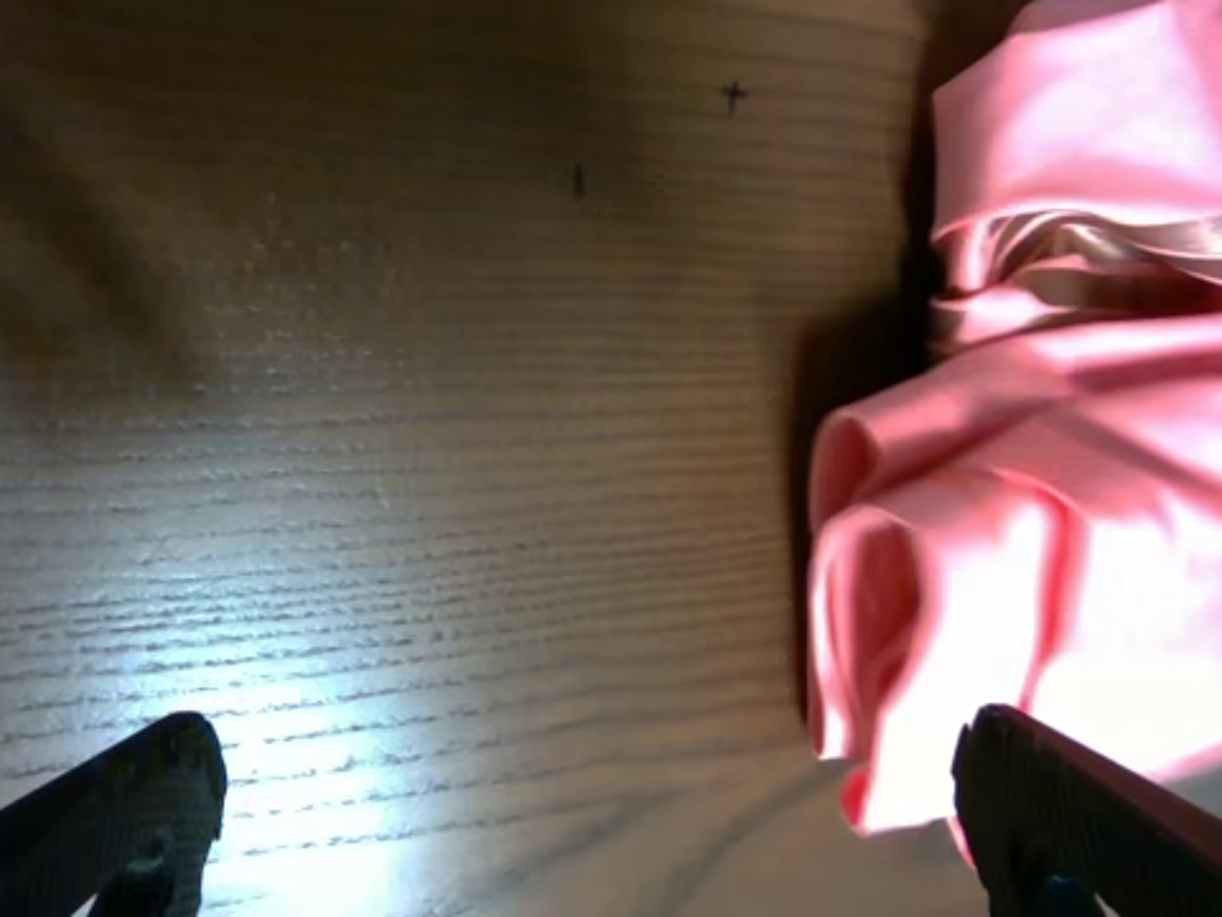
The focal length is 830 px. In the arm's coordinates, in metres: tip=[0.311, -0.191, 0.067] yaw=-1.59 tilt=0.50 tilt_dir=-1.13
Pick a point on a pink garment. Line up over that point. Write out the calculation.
Pink garment: at (1062, 487)
Spot straight below the gripper: (414, 543)
Offset right in the image: about 0.127 m
Offset up in the image: about 0.009 m
Image right, in the arm's axes = (cos(yaw), sin(yaw)) = (cos(-1.59), sin(-1.59)) = (-0.019, -1.000)
Image up, in the arm's axes = (-sin(yaw), cos(yaw)) = (1.000, -0.019)
Move = offset right * image right + offset up * image up = 0.127 * (-0.019, -1.000) + 0.009 * (1.000, -0.019) = (0.007, -0.127) m
New position = tip + move = (0.311, -0.191) + (0.007, -0.127) = (0.318, -0.318) m
Length of the move = sqrt(0.007^2 + (-0.127)^2) = 0.127 m
Lined up already (within 0.02 m)? 0.127 >= 0.02, so no
